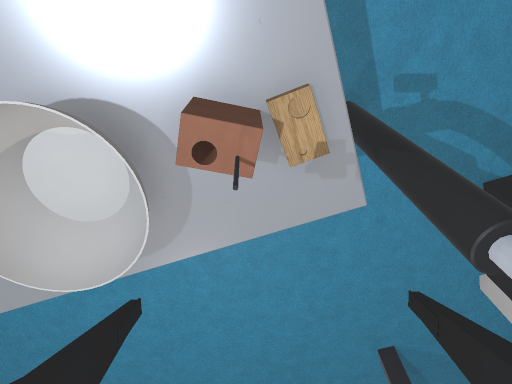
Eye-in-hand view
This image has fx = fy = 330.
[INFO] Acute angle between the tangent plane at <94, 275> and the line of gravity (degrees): 20
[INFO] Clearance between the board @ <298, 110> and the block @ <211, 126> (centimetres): 1.0
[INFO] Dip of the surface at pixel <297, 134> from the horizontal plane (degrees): 0
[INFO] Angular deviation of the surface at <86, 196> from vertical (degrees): 90
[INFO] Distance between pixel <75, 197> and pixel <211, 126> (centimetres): 21.9
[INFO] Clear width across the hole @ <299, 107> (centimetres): 2.4
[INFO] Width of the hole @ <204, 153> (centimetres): 2.4
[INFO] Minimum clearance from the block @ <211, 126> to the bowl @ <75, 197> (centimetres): 3.7
